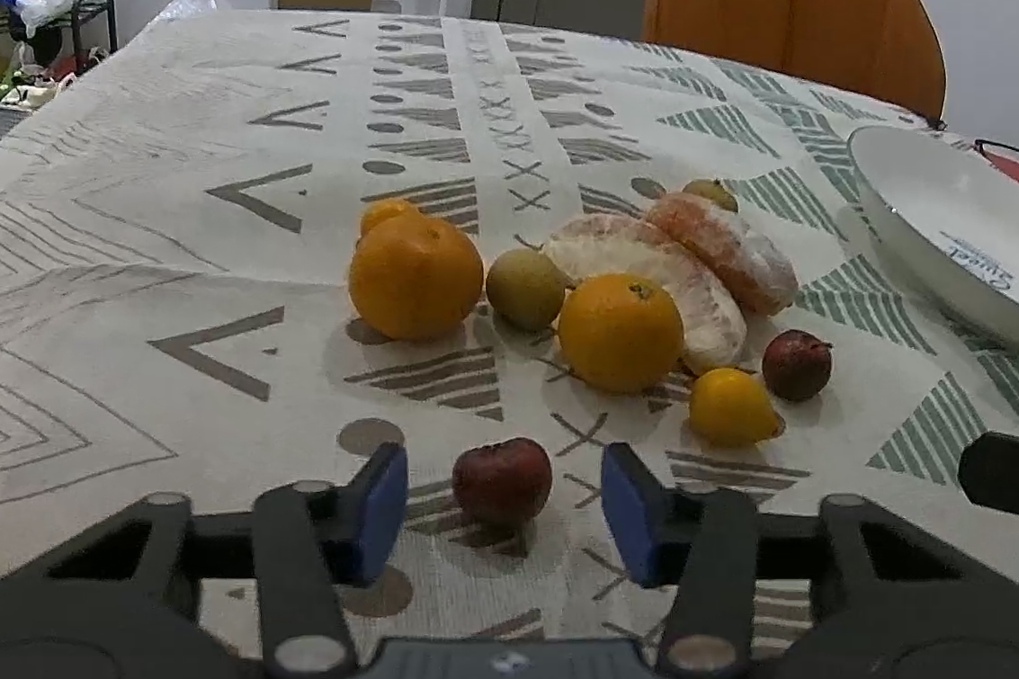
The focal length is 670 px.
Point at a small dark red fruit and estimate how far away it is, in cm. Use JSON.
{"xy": [506, 479], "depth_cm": 15.3}
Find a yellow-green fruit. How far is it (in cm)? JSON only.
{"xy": [522, 285], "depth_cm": 21.6}
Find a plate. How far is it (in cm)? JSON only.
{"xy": [981, 240], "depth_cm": 33.6}
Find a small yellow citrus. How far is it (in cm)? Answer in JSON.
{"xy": [731, 411], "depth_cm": 18.7}
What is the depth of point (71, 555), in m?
0.071
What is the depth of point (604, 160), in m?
0.309
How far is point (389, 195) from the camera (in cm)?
26.5
